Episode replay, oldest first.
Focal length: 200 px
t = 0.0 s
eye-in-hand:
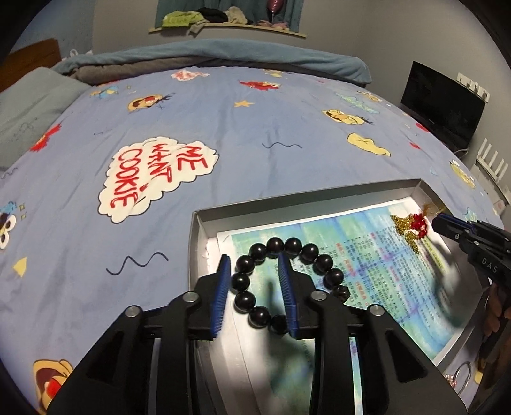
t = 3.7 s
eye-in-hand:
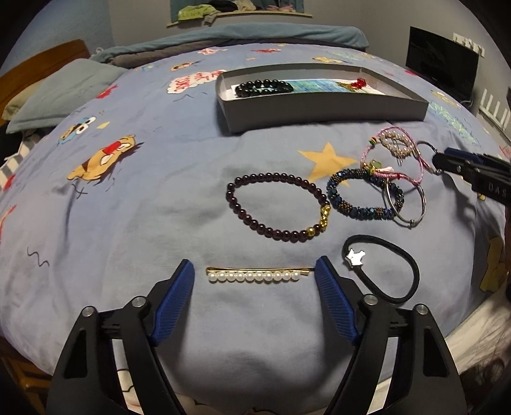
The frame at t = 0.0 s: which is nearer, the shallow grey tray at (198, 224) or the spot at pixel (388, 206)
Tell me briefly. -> That would be the shallow grey tray at (198, 224).
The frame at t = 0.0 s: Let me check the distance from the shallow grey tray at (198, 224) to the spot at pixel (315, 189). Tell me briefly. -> That's roughly 102 mm.
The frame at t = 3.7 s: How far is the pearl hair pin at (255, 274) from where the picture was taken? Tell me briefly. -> Estimated at 113 mm.
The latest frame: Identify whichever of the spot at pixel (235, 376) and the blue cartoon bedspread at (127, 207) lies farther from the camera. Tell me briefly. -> The blue cartoon bedspread at (127, 207) is further away.
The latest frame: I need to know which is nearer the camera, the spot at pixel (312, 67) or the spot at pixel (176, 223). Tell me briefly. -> the spot at pixel (176, 223)
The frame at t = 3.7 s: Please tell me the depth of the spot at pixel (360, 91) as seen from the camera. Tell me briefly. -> Approximately 266 mm.
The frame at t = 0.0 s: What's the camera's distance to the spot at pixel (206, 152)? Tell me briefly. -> 242 mm or so.
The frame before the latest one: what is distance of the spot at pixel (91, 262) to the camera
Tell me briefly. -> The depth is 126 mm.
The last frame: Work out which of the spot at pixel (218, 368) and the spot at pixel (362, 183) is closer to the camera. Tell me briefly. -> The spot at pixel (218, 368) is nearer the lens.
